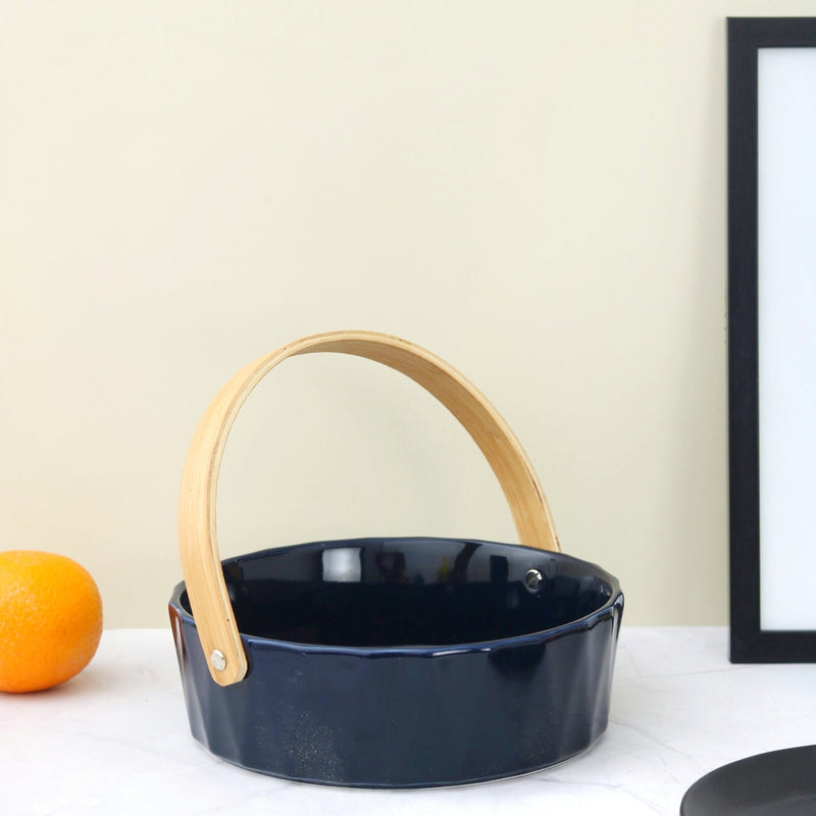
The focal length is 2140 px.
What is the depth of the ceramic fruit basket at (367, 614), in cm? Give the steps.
Edges: (393, 336), (393, 789)
Actual size ≈ 22.0 cm
Size in pixels = 789 − 336 = 453 px
Depth = focal length × actual size / size in pixels = 2140 × 22.0 / 453 = 103.9 cm
